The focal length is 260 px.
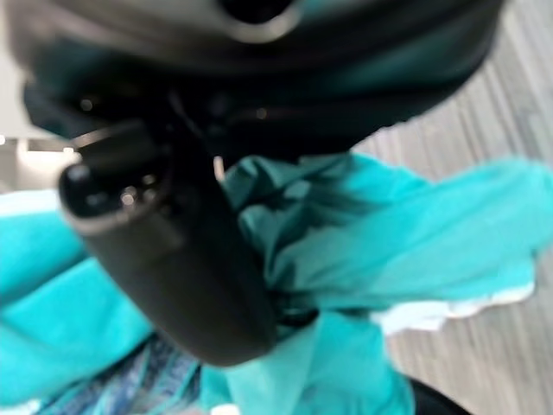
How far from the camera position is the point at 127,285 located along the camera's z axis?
0.07m

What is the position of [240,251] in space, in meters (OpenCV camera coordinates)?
(-0.011, 0.010, 0.077)

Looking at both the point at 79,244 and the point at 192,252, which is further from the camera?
the point at 79,244

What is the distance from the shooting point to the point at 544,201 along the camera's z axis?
4.38 inches

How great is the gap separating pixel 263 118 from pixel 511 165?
11.6 centimetres

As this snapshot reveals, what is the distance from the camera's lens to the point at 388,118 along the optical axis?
80 mm

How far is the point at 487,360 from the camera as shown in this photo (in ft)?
2.46

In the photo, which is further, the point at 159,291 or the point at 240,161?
the point at 240,161

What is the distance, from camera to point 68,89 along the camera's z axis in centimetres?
5.7

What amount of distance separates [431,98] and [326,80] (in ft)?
0.10

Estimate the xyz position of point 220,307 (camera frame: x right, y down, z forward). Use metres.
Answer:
(-0.016, 0.027, 0.076)

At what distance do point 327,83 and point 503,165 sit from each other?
0.10 m

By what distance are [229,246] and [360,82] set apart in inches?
2.21

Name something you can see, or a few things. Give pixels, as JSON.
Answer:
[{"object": "teal cloth", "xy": [389, 251]}]

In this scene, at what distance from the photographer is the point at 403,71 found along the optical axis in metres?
0.07

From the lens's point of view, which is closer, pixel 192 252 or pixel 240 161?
pixel 192 252

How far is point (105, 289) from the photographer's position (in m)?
0.10

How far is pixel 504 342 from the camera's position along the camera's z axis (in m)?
0.70
